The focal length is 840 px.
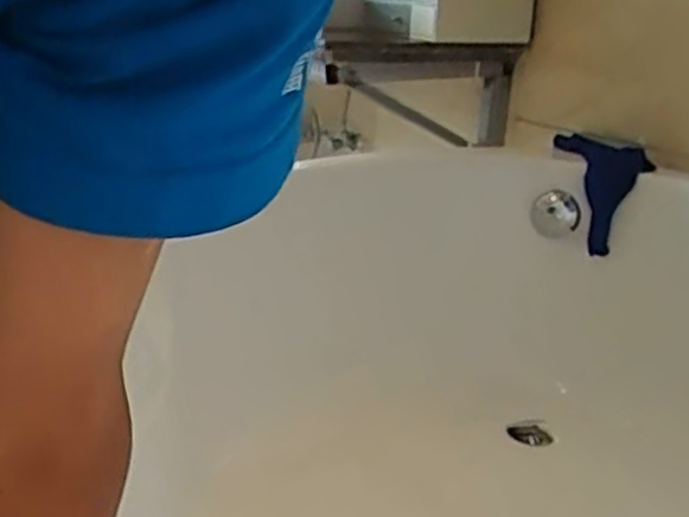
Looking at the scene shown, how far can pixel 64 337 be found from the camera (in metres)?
0.271

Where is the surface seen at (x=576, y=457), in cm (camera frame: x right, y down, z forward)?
(34.2, 29.2, 123.9)

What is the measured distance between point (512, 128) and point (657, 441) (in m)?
0.527

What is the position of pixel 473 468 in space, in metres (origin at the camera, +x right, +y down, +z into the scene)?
(0.209, 0.341, 1.362)

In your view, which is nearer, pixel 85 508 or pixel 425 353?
pixel 85 508

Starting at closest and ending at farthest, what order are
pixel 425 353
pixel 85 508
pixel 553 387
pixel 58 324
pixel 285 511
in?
pixel 58 324
pixel 85 508
pixel 553 387
pixel 425 353
pixel 285 511

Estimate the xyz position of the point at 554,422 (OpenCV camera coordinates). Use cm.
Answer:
(31.7, 24.8, 127.2)

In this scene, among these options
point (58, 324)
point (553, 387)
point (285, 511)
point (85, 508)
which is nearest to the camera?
point (58, 324)

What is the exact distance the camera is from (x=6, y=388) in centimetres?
27.7

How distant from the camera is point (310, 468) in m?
1.582

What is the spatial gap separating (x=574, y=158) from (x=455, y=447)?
1.680 feet

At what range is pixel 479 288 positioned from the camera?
4.525 ft

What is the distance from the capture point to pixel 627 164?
3.672 feet

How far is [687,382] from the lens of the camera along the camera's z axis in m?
1.062

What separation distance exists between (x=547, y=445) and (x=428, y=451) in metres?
0.219

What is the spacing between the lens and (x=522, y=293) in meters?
1.315

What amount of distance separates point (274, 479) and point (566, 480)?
57.3 cm

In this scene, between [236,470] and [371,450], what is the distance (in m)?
0.285

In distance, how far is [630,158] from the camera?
3.662 feet

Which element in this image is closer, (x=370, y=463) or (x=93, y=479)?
(x=93, y=479)

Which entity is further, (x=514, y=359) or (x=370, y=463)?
(x=370, y=463)

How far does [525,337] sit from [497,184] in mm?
248

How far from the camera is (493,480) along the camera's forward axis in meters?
1.338
